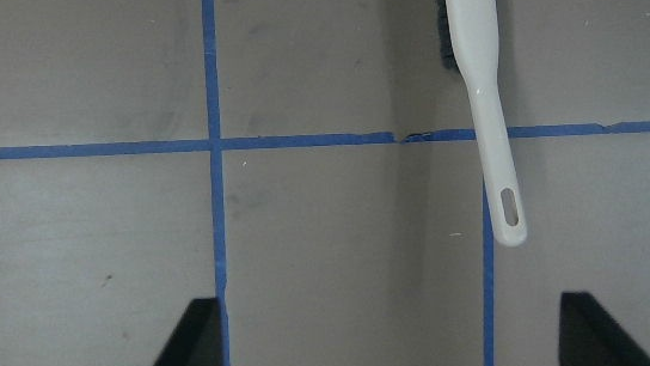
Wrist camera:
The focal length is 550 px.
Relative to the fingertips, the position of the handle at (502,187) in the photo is higher.
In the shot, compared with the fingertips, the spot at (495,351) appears lower.
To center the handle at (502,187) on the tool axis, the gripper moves 104mm to the right and 26mm down.
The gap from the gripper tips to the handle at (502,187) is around 275mm.
